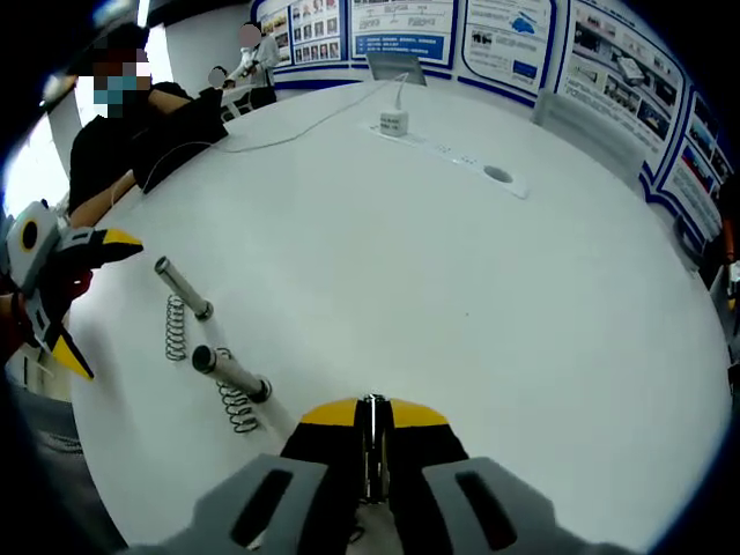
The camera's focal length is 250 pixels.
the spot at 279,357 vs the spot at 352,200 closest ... spot at 279,357
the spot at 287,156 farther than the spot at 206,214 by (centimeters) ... 7
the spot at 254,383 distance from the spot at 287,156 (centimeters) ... 29
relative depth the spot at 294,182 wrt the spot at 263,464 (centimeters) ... 19
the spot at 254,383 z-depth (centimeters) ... 11
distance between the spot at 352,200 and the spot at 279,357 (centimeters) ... 16
